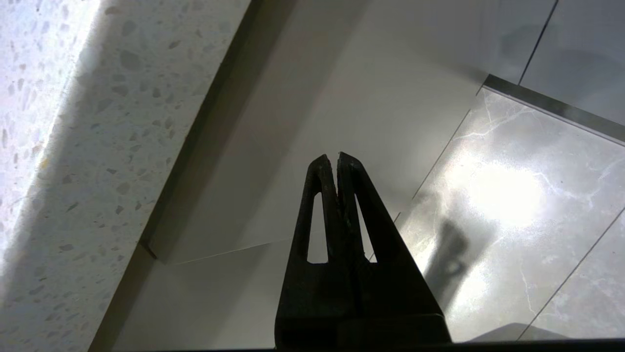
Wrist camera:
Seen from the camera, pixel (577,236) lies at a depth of 67.8 centimetres.
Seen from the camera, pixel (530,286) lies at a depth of 70.5 centimetres.
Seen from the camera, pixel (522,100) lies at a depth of 74.5 centimetres.
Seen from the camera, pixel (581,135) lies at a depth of 68.9 centimetres.
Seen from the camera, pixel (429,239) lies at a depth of 81.6 centimetres.
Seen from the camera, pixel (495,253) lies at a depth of 74.4 centimetres.
